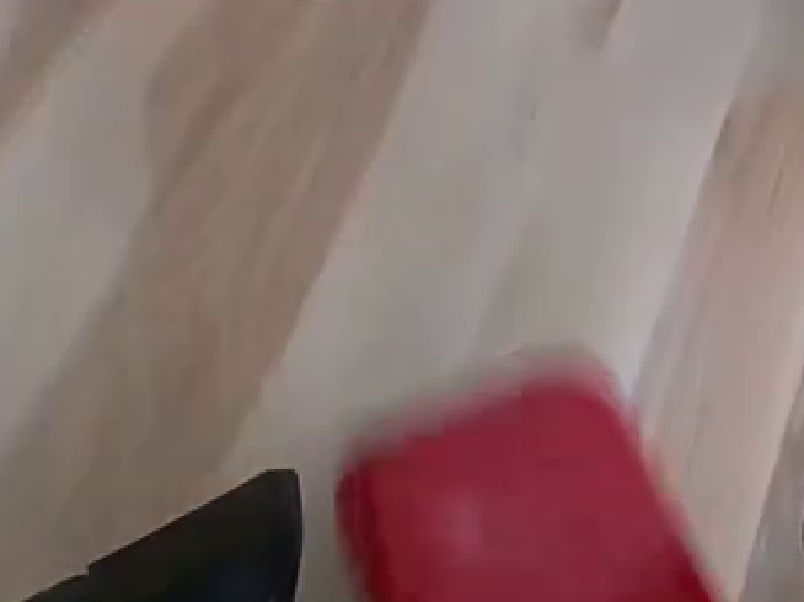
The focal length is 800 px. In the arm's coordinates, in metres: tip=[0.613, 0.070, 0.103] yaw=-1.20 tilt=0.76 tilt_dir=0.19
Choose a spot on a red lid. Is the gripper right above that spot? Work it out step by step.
Red lid: pixel (542, 586)
Where the gripper would land: (551, 519)
Offset right in the image ≈ -0.001 m
Offset up in the image ≈ -0.009 m
Image right, in the arm's axes = (cos(yaw), sin(yaw)) = (cos(-1.20), sin(-1.20)) = (0.362, -0.932)
Image up, in the arm's axes = (-sin(yaw), cos(yaw)) = (0.932, 0.362)
Move = offset right × image right + offset up × image up = -0.001 × (0.362, -0.932) + (-0.009) × (0.932, 0.362) = (-0.009, -0.002) m
Goal = tip + move = (0.613, 0.070) + (-0.009, -0.002) = (0.604, 0.068) m
Distance to move = √((-0.009)² + (-0.002)²) = 0.009 m
Lined up (within 0.02 m)? 0.009 < 0.02, so yes
